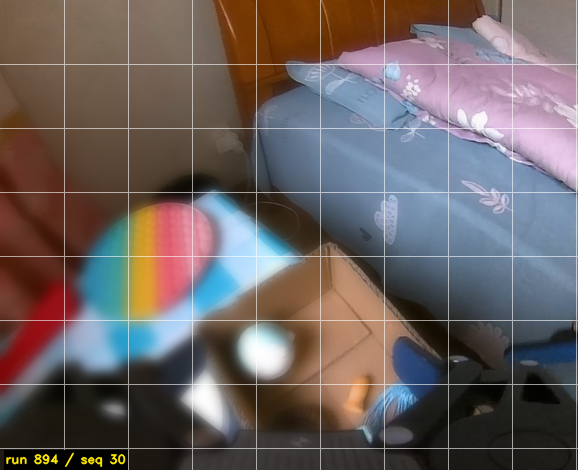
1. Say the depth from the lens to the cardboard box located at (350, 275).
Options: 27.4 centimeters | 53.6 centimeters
27.4 centimeters
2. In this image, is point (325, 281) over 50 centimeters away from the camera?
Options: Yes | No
No
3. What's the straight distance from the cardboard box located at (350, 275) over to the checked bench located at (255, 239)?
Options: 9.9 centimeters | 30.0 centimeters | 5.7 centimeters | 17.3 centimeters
17.3 centimeters
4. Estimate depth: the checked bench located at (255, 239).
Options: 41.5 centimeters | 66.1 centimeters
41.5 centimeters
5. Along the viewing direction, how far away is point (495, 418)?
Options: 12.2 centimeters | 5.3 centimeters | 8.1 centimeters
5.3 centimeters
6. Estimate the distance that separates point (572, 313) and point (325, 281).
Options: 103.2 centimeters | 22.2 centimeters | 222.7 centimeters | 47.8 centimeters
47.8 centimeters
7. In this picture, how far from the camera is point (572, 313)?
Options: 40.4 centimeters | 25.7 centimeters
40.4 centimeters
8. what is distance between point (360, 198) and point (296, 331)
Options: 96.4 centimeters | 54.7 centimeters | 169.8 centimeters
54.7 centimeters
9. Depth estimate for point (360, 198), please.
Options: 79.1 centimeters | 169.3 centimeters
79.1 centimeters
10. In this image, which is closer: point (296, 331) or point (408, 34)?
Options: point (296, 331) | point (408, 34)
point (296, 331)
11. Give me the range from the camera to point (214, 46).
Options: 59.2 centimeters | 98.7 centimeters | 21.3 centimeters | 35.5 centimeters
98.7 centimeters
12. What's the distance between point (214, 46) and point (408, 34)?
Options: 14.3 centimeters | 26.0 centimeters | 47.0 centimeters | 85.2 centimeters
85.2 centimeters
